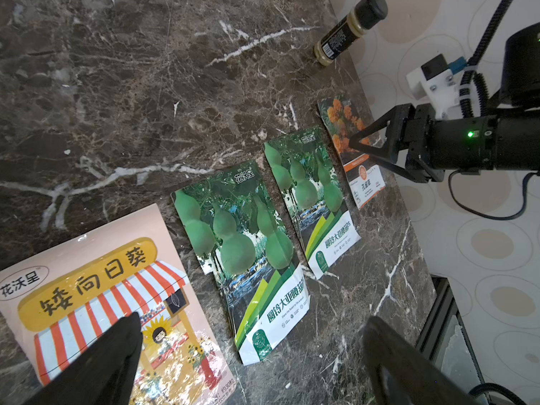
> If the green packet seen at x=241, y=243 were turned to face the shopfront packet seen at x=114, y=272, would it be facing to the right or left in the photo?
Left
> Going by the picture, should the shopfront packet seen at x=114, y=272 be shifted left or right to make it less off-centre?
Right
